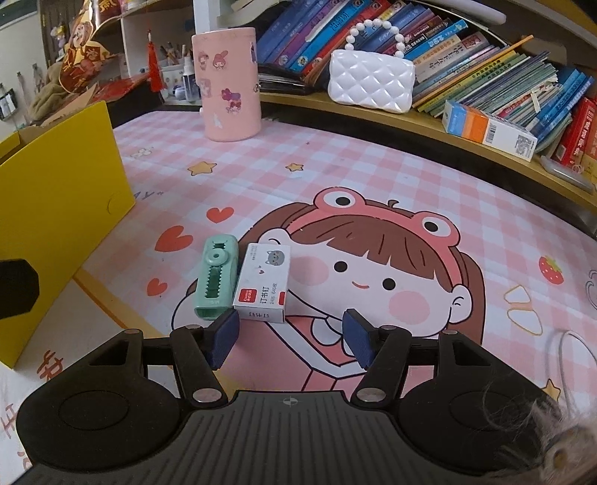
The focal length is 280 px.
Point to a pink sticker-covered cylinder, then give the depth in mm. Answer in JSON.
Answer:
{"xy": [228, 84], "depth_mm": 309}

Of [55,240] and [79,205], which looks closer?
[55,240]

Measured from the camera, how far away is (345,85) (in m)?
0.344

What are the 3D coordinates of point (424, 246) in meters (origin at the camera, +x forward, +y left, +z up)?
(0.211, -0.112, 0.002)

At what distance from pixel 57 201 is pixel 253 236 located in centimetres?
16.8

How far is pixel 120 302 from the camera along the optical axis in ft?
0.570

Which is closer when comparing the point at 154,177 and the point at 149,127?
the point at 154,177

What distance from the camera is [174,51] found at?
1.974 feet

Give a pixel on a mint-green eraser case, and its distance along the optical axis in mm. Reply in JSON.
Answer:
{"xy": [215, 285], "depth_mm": 167}

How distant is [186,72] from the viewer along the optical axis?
0.526m

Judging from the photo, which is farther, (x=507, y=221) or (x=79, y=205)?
(x=507, y=221)

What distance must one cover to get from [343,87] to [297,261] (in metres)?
0.291

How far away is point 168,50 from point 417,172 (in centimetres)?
74.4

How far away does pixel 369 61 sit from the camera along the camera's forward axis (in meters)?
0.313

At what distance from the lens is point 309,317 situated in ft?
0.551

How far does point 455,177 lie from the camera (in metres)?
0.301

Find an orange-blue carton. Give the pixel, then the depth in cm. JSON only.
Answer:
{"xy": [488, 129], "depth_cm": 27.8}

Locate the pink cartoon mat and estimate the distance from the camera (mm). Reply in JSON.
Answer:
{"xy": [336, 179], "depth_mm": 285}

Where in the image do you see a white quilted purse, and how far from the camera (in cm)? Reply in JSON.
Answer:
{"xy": [371, 80], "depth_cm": 32.7}

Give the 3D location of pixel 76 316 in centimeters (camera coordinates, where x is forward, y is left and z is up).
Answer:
(16.1, 16.1, -5.2)

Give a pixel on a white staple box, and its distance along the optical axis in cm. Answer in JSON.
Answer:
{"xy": [263, 286], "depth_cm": 16.6}

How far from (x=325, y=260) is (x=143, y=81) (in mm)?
677

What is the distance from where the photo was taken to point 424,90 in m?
0.335
